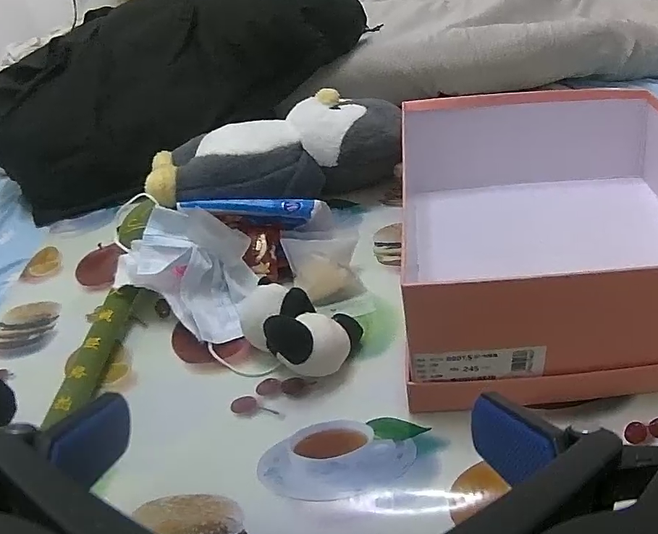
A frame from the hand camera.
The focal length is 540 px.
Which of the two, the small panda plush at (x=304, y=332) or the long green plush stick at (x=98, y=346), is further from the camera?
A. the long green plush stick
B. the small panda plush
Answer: A
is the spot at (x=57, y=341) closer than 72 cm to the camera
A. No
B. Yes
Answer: B
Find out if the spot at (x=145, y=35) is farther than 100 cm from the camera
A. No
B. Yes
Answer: A
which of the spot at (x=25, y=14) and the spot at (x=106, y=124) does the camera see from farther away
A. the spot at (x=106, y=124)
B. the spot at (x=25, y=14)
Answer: B
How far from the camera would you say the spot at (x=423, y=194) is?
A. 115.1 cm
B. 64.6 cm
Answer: B
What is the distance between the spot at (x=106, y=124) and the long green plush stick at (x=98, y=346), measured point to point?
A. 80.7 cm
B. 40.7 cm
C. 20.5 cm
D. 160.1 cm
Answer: B
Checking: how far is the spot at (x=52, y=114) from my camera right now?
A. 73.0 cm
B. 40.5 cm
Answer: A
